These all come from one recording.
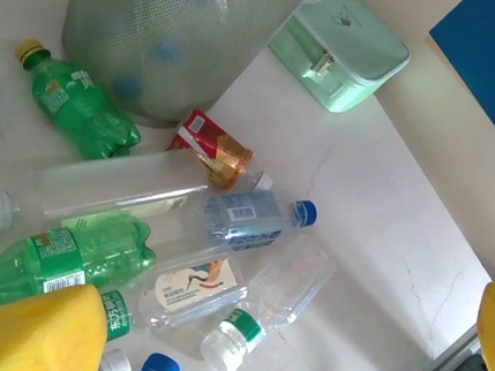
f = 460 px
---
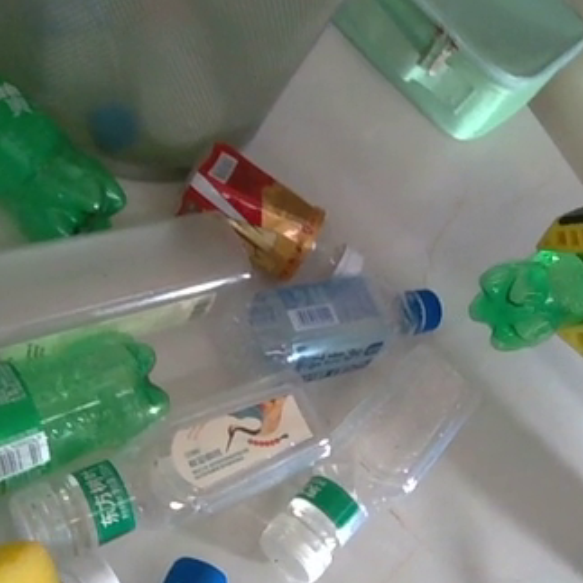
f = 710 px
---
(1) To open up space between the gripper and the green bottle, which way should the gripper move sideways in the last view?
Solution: left
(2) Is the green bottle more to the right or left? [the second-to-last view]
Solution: left
